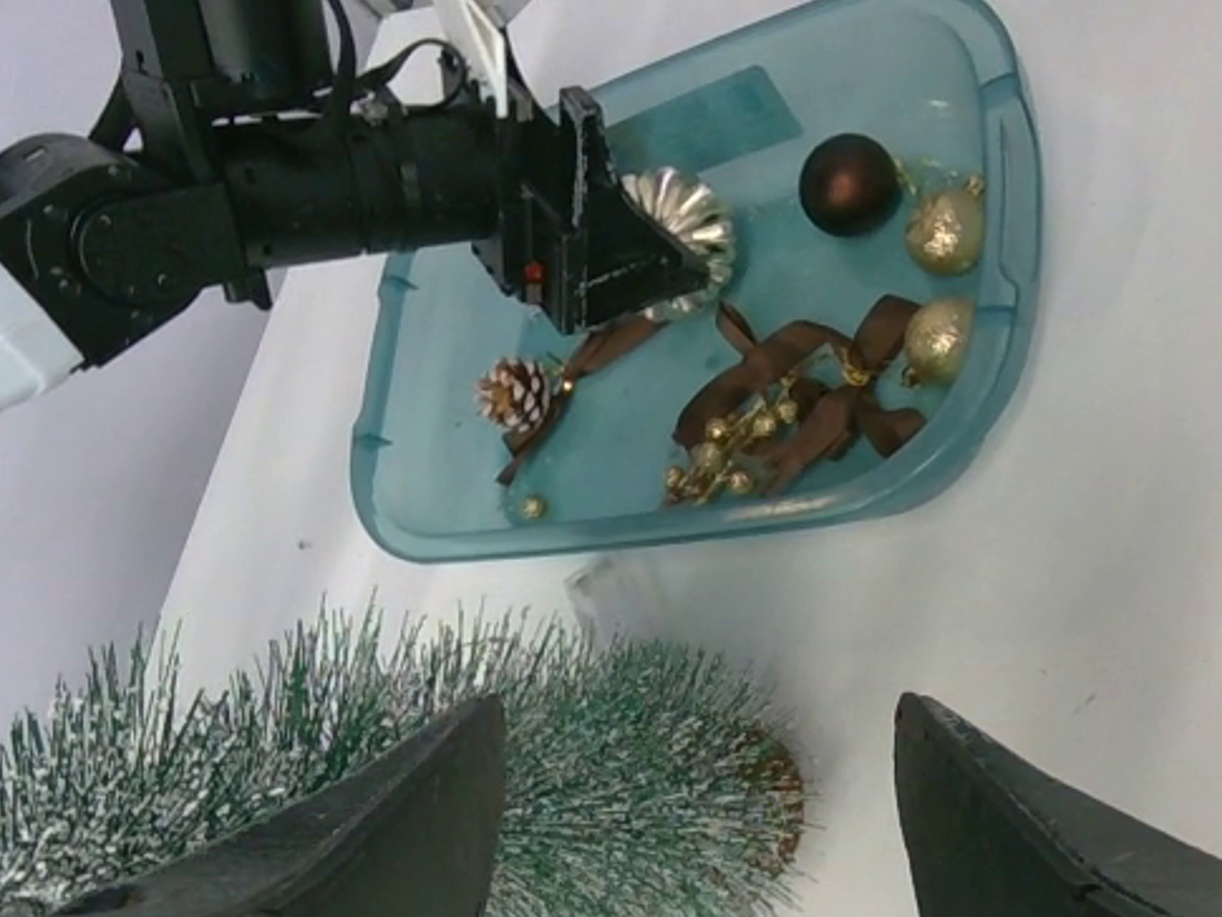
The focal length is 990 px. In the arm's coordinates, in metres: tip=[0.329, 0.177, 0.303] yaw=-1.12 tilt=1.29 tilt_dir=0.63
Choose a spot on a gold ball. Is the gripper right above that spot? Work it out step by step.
Gold ball: at (941, 328)
Where the gripper would land: (1097, 863)
Offset right in the image ≈ -0.024 m
Offset up in the image ≈ 0.224 m
Image right, in the arm's axes = (cos(yaw), sin(yaw)) = (cos(-1.12), sin(-1.12)) = (0.436, -0.900)
Image up, in the arm's axes = (-sin(yaw), cos(yaw)) = (0.900, 0.436)
Move = offset right × image right + offset up × image up = -0.024 × (0.436, -0.900) + 0.224 × (0.900, 0.436) = (0.191, 0.119) m
New position = tip + move = (0.329, 0.177) + (0.191, 0.119) = (0.520, 0.296) m
Distance to move = √(0.191² + 0.119²) = 0.225 m
Lined up (within 0.02 m)? 0.225 ≥ 0.02, so no
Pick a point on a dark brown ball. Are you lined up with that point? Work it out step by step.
Dark brown ball: at (847, 177)
Where the gripper would land: (1097, 863)
Offset right in the image ≈ -0.057 m
Offset up in the image ≈ 0.315 m
Image right, in the arm's axes = (cos(yaw), sin(yaw)) = (cos(-1.12), sin(-1.12)) = (0.436, -0.900)
Image up, in the arm's axes = (-sin(yaw), cos(yaw)) = (0.900, 0.436)
Move = offset right × image right + offset up × image up = -0.057 × (0.436, -0.900) + 0.315 × (0.900, 0.436) = (0.259, 0.189) m
New position = tip + move = (0.329, 0.177) + (0.259, 0.189) = (0.588, 0.366) m
Distance to move = √(0.259² + 0.189²) = 0.321 m
Lined up (within 0.02 m)? 0.321 ≥ 0.02, so no
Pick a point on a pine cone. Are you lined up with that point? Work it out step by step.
Pine cone: at (510, 396)
Where the gripper would land: (1097, 863)
Offset right in the image ≈ -0.272 m
Offset up in the image ≈ 0.271 m
Image right, in the arm's axes = (cos(yaw), sin(yaw)) = (cos(-1.12), sin(-1.12)) = (0.436, -0.900)
Image up, in the arm's axes = (-sin(yaw), cos(yaw)) = (0.900, 0.436)
Move = offset right × image right + offset up × image up = -0.272 × (0.436, -0.900) + 0.271 × (0.900, 0.436) = (0.125, 0.363) m
New position = tip + move = (0.329, 0.177) + (0.125, 0.363) = (0.454, 0.540) m
Distance to move = √(0.125² + 0.363²) = 0.384 m
Lined up (within 0.02 m)? 0.384 ≥ 0.02, so no
